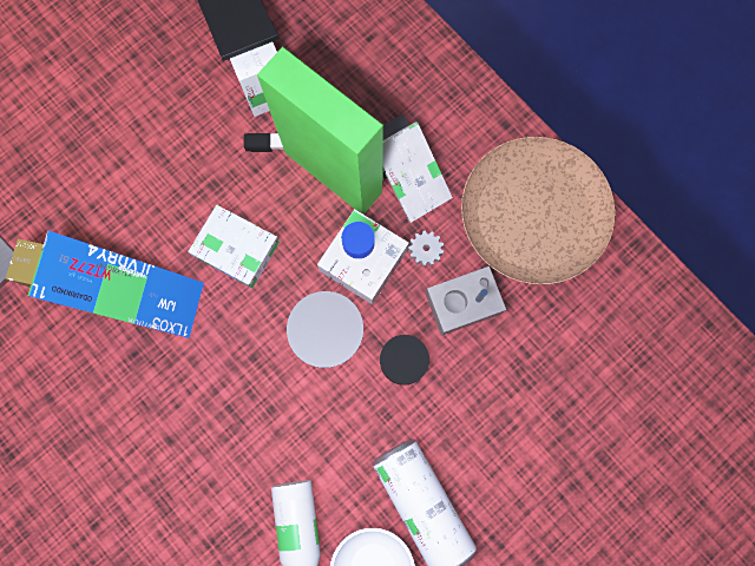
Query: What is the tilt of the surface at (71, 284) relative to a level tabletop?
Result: About 49 deg
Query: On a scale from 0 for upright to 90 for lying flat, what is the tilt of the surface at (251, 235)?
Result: About 90 deg
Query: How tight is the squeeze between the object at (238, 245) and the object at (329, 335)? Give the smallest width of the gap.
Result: About 2 in
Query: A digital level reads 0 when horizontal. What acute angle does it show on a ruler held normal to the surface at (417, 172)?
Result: About 57 deg
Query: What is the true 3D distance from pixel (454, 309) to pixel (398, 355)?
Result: About 3 in
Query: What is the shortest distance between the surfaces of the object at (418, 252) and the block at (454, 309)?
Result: About 1 in
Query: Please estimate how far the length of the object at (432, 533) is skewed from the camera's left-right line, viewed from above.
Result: About 60 deg
